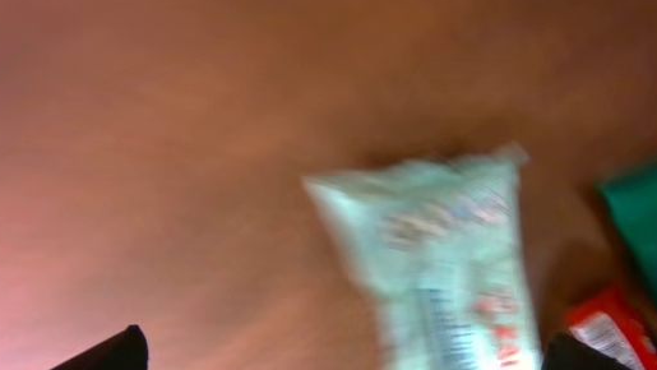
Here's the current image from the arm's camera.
Query: How far does the camera sit from the surface at 387,351 (centimetres)? Roughly is fine.
Result: About 18 cm.
Query: Would the surface at 607,156 be more than 43 cm from the camera in this shot?
Result: No.
Query: Estimate the distance that separates the surface at 388,151 and the surface at 19,273. Use centimetres. Roughly is fine.
Result: About 17 cm.
